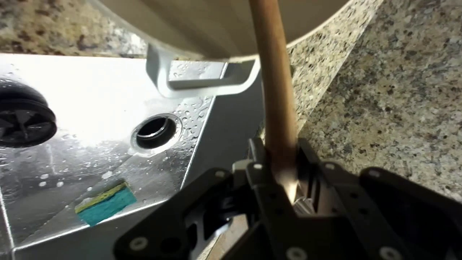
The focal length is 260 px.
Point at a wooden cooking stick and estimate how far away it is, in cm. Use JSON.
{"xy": [278, 90], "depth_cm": 14.8}
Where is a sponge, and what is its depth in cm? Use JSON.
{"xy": [98, 208], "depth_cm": 58.7}
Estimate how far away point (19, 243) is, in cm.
53.9
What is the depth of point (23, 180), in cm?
45.3
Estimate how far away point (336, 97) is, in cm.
50.2
